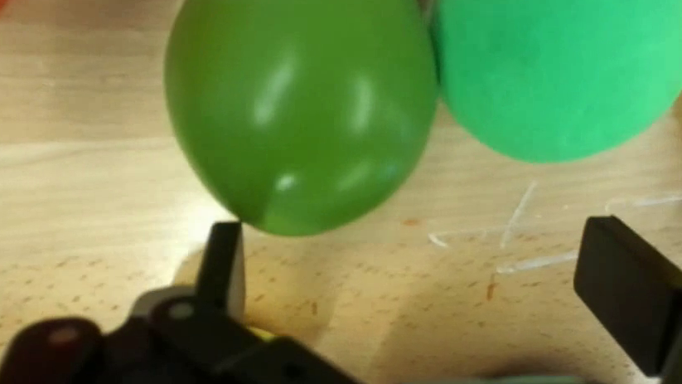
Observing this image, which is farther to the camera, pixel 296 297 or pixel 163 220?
pixel 296 297

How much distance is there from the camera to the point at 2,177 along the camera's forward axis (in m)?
0.190

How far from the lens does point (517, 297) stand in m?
0.233

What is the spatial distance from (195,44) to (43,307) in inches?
5.36

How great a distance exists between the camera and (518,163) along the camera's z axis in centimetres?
20.4

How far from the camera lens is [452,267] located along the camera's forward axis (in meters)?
0.223

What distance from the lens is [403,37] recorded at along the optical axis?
13.4 cm

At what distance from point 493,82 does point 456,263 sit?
97mm

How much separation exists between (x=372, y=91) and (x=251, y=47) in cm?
2.6

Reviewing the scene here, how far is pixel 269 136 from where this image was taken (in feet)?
0.424

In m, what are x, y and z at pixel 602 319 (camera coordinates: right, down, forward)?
(0.063, 0.031, 0.148)

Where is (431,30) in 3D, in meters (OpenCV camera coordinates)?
(0.022, -0.039, 0.152)

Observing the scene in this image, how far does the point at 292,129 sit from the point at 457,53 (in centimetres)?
4.4

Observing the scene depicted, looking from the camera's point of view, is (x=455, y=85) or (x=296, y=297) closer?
(x=455, y=85)

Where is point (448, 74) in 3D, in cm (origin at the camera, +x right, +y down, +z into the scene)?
(2.6, -2.8, 14.8)

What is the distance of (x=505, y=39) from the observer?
13.4 cm

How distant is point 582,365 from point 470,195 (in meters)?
0.103

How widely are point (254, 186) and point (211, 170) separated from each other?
0.011 m

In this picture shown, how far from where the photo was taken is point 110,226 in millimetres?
202

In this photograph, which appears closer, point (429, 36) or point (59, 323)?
point (59, 323)

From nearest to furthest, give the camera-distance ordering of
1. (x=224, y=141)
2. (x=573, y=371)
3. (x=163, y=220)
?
(x=224, y=141) < (x=163, y=220) < (x=573, y=371)

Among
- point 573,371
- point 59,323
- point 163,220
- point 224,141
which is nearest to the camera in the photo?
point 59,323

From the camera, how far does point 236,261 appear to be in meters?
0.132
